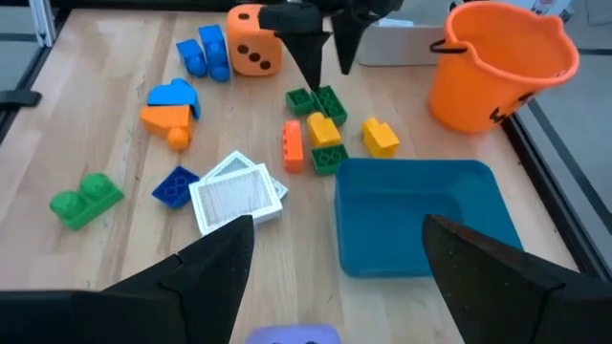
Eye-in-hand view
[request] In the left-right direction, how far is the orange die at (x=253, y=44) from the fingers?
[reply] Left by 8.9 cm.
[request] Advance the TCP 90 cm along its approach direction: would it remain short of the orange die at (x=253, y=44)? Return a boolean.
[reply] False
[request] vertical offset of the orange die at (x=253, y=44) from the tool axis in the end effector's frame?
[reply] Up by 7.5 cm.
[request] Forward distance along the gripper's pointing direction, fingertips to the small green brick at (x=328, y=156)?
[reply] Roughly 29.9 cm.
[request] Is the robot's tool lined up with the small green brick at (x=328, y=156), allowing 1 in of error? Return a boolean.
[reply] False
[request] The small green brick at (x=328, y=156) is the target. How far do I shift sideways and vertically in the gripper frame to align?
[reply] Right by 1.7 cm / down by 6.7 cm.
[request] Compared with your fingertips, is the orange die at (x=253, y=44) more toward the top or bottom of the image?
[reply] Top.
